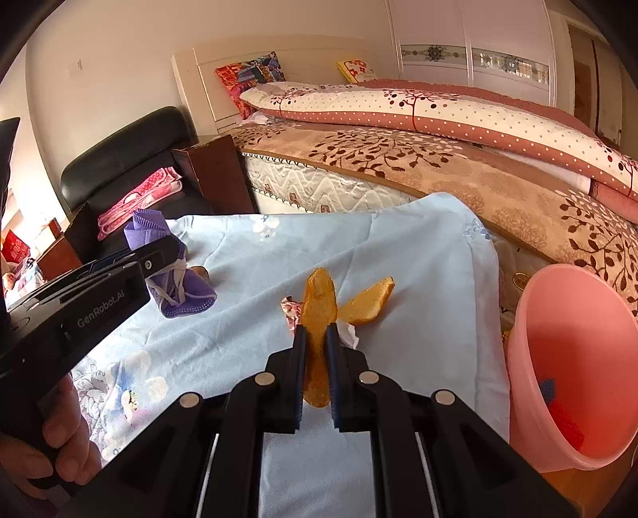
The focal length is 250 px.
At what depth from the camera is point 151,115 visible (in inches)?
35.50

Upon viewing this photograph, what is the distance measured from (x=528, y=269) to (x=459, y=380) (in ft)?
1.002

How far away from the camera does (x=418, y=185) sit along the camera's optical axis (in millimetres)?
402

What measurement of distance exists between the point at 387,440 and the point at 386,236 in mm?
251

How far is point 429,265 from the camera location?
0.246 m

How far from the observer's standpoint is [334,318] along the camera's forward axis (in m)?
0.131

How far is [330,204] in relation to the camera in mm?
644

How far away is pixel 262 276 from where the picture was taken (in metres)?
0.278

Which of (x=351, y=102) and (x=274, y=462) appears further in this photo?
(x=351, y=102)

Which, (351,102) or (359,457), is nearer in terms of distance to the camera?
(359,457)

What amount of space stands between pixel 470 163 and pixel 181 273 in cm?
53.2

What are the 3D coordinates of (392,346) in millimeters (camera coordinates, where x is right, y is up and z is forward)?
(62, -63, 190)

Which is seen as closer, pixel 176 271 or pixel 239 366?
pixel 176 271

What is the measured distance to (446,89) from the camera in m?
0.998

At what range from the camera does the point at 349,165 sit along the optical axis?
0.502 metres

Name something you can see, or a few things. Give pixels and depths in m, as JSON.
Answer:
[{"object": "cloth", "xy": [419, 259], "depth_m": 0.254}, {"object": "peel", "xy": [317, 307], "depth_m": 0.133}]

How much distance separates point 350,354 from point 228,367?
5.86 inches

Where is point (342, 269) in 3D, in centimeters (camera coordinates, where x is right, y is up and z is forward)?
(2.7, 0.1, 26.2)
